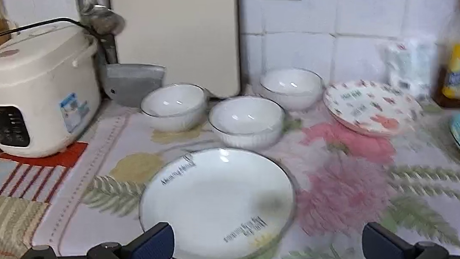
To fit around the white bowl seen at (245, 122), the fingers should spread 0.128 metres.
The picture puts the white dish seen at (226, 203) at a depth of 0.446 metres.
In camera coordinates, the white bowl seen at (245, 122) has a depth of 0.575 metres.
